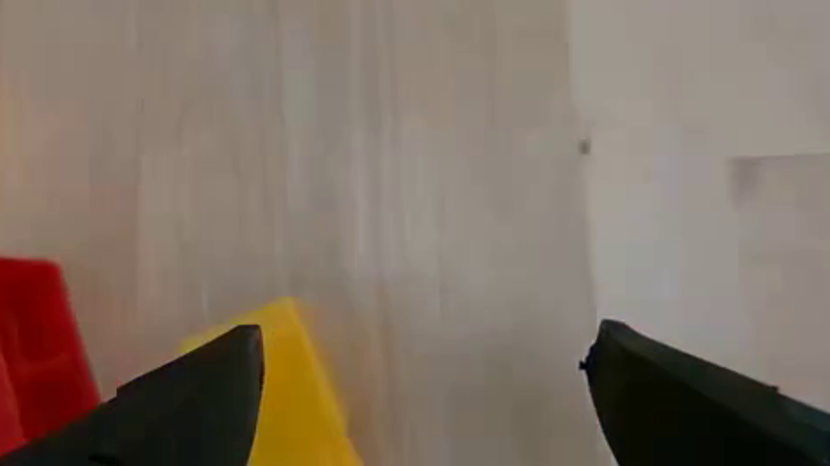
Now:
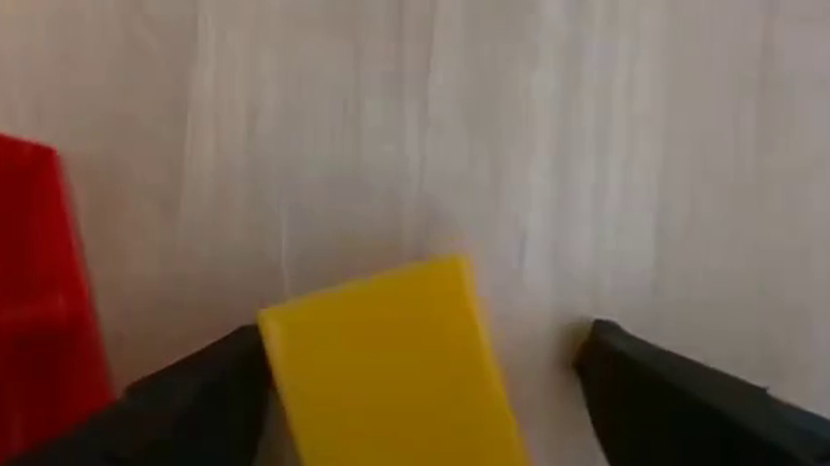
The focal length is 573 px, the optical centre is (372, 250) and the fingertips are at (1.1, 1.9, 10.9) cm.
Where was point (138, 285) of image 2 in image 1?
[116, 343]
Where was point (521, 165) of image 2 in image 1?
[350, 235]
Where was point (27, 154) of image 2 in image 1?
[41, 270]
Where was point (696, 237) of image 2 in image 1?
[465, 265]
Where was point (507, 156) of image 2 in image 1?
[340, 230]
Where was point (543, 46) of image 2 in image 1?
[355, 160]
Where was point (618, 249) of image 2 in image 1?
[417, 280]
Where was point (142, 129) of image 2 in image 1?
[110, 245]
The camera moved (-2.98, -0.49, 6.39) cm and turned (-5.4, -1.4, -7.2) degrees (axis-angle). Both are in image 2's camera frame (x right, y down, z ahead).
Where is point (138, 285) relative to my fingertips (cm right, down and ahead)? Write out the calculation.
In image 1: (116, 343)
Lens distortion: small
Corrected for the turn = (116, 343) rotated by (5.4, 1.4, 7.2) degrees = (129, 257)
Shift in y = 257 − 285 = -28 px
Pixels from centre = 257 − 250 = 7 px
Depth = (focal length × move down − pixels from centre × move ahead) / shift = (573 × (-0.49) − 7 × 6.39) / (-28) = (-280.77 − 44.73) / (-28) = -325.5 / (-28) = 11.6 cm
Right of the camera = (x − centre x) × depth / focal length = (138 − 372) × 11.6 / 573 = -4.7 cm
Down from the camera = (y − centre y) × depth / focal length = (285 − 250) × 11.6 / 573 = 0.7 cm
From the fingertips = (right, down, depth) − fingertips = (-4.7, 0.7, 11.6) − (1.1, 1.9, 10.9) = (-5.8, -1.2, 0.7) cm
Between the fingers? no
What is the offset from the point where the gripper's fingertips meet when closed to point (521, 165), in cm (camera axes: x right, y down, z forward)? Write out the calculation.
In image 1: (350, 235)
Lens distortion: small
Corrected for the turn = (350, 235) rotated by (5.4, 1.4, 7.2) degrees = (369, 179)
Shift in x = 369 − 521 = -152 px
Pixels from centre = 369 − 372 = -3 px
Depth = (focal length × move right − pixels from centre × move ahead) / shift = (573 × (-2.98) − (-3) × 6.39) / (-152) = (-1707.54 − (-19.17)) / (-152) = -1688.37 / (-152) = 11.1 cm
Right of the camera = (x − centre x) × depth / focal length = (521 − 372) × 11.1 / 573 = 2.9 cm
Down from the camera = (y − centre y) × depth / focal length = (165 − 250) × 11.1 / 573 = -1.6 cm
From the fingertips = (right, down, depth) − fingertips = (2.9, -1.6, 11.1) − (1.1, 1.9, 10.9) = (1.8, -3.5, 0.2) cm
Between the fingers? no
